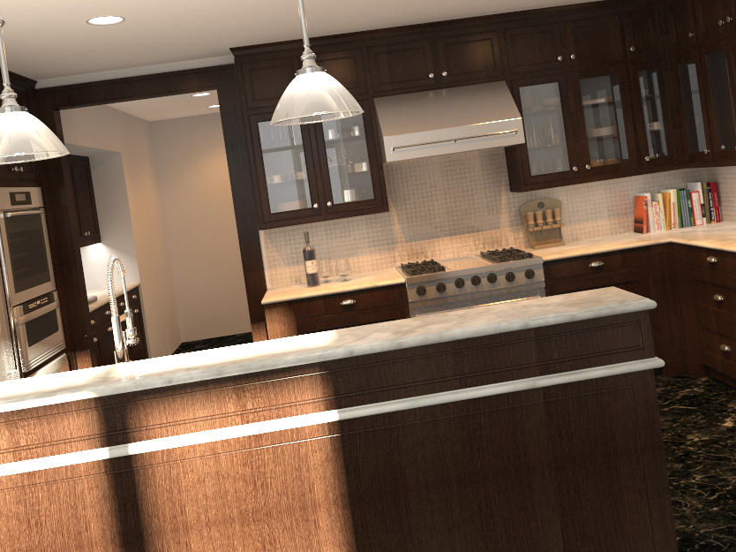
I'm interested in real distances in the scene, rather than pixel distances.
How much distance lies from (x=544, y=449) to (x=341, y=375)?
67 centimetres

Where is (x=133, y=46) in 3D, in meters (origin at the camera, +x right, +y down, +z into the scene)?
(-1.44, -1.41, 4.68)

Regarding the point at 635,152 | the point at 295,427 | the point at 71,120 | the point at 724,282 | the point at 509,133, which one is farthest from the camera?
the point at 71,120

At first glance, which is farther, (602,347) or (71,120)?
(71,120)

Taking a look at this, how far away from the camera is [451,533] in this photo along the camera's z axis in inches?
97.9

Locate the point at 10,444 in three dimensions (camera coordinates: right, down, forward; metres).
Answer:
(-1.05, 0.49, 2.37)

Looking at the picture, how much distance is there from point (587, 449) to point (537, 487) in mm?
193

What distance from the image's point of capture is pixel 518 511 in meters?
2.49

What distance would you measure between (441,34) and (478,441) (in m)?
3.54

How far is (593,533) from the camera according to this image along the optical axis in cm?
252

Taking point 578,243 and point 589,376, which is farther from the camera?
point 578,243

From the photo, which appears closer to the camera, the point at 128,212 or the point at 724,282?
the point at 724,282

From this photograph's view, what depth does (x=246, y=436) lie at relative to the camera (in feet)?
7.88

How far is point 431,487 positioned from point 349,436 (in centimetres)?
30

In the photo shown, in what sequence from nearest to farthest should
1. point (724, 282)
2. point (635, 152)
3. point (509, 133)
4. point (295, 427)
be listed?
point (295, 427), point (724, 282), point (509, 133), point (635, 152)

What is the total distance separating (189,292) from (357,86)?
4639mm

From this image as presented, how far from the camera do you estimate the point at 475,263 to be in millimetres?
5312

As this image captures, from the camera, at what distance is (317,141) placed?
5.28m

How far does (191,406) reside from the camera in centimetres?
239

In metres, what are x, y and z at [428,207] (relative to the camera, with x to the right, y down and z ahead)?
(0.44, -0.50, 5.68)

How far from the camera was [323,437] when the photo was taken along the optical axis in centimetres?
242

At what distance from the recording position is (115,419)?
238 cm

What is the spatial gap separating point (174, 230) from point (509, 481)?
7208 mm
